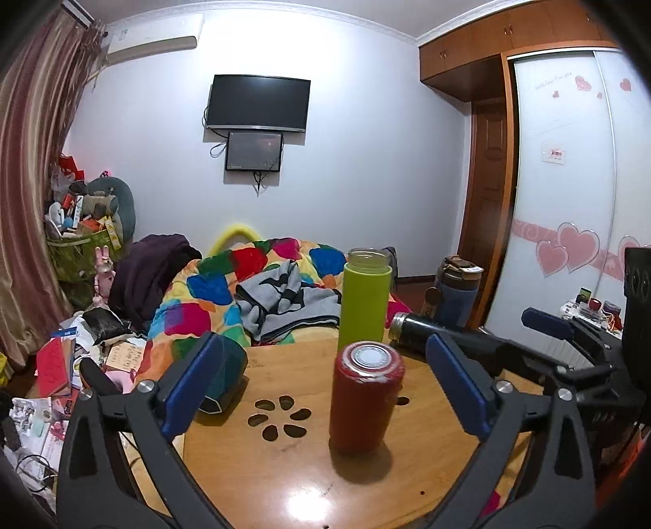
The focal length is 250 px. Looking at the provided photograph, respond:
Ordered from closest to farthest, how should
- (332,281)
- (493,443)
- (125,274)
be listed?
(493,443)
(125,274)
(332,281)

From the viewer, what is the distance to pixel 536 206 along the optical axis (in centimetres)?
107.8

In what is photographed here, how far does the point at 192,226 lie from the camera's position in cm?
172.5

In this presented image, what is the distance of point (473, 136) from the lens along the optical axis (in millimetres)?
2125

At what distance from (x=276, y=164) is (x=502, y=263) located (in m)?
1.740

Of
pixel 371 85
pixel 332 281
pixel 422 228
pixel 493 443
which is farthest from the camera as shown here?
pixel 422 228

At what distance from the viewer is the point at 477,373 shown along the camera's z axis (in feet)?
0.251

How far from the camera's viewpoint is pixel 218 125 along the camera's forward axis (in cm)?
149.7

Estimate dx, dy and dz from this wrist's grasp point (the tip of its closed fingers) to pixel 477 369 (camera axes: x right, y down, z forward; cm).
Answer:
(6.0, 0.7, -5.2)

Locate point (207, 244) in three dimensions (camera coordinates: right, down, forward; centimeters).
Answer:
(-92.4, -15.3, 181.1)

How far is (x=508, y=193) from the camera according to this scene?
122.9 centimetres

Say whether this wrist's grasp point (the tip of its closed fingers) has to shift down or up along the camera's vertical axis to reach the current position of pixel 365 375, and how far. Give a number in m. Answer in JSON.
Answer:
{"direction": "down", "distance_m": 0.050}

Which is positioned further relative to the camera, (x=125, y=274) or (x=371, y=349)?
(x=125, y=274)

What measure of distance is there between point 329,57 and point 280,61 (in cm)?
42.4

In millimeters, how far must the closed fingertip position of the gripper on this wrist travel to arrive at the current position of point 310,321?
512

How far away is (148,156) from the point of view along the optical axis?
1.422 meters

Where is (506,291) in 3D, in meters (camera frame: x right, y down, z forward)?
(1.193, 0.186, 1.328)

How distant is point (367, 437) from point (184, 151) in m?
1.987

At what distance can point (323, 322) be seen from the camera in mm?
633

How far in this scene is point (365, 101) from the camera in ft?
5.932

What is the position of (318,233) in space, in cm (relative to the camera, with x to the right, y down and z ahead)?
(-5.4, -25.3, 207.7)

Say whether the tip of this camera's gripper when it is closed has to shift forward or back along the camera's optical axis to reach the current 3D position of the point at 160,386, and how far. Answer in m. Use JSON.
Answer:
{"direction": "back", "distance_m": 0.063}

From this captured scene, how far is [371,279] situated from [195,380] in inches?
9.53

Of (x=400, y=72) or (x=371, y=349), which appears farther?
(x=400, y=72)

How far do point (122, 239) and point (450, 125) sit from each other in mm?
3169

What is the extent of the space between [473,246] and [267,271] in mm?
2342
